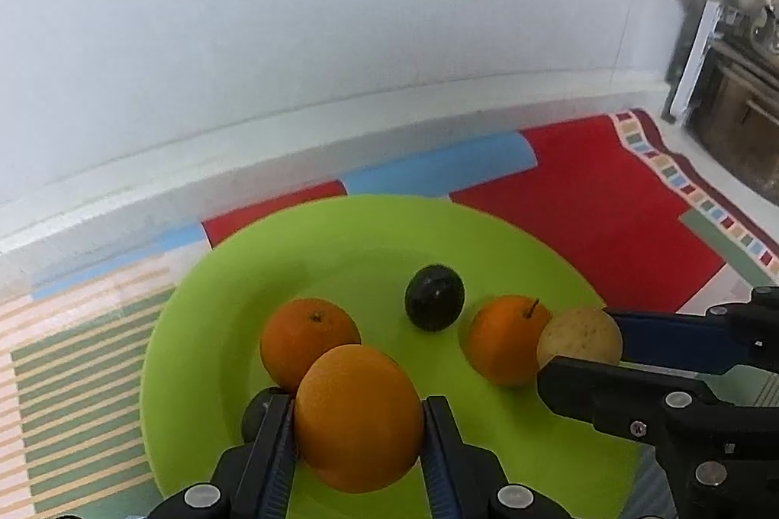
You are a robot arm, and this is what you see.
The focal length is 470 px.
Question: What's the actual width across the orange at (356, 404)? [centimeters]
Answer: Best guess: 3.0 centimeters.

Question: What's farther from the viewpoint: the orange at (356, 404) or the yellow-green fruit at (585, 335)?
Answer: The yellow-green fruit.

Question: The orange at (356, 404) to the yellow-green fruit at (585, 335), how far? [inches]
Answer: They're about 2.8 inches apart.

